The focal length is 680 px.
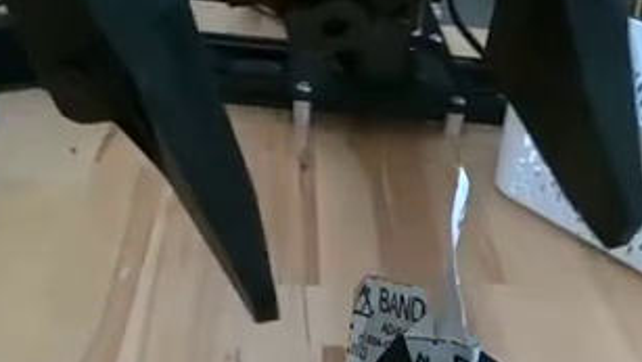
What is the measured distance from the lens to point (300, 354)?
0.991 ft

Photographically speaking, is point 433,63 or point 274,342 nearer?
point 274,342

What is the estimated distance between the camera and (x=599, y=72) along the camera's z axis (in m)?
0.112

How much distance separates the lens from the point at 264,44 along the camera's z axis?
52.1 centimetres

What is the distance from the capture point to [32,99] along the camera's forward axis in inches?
18.37

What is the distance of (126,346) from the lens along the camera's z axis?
0.298 meters

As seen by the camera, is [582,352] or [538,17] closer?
[538,17]

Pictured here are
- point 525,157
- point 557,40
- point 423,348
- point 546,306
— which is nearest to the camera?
point 423,348

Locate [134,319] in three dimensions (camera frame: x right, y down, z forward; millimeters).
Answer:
(-84, 63, 312)

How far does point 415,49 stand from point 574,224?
0.644ft

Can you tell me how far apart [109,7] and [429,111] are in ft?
1.259

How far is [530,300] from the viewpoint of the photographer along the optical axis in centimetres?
34.4

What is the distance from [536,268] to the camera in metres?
0.366

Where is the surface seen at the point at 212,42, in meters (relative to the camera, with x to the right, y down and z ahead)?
(-0.078, -0.100, 0.516)

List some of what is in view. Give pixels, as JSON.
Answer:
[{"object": "clear sachet", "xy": [408, 337]}]

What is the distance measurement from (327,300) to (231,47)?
248mm

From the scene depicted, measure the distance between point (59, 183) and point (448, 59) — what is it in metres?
0.289

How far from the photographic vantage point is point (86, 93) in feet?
0.466
